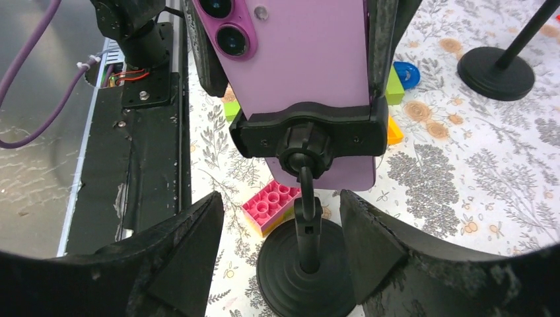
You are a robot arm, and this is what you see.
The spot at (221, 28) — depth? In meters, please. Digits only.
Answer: 0.121
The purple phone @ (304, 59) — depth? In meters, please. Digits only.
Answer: 0.126
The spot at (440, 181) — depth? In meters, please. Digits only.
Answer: 0.365
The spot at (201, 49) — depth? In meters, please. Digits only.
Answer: 0.133
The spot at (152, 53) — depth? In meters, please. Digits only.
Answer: 0.434
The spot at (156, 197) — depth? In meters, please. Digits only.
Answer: 0.350
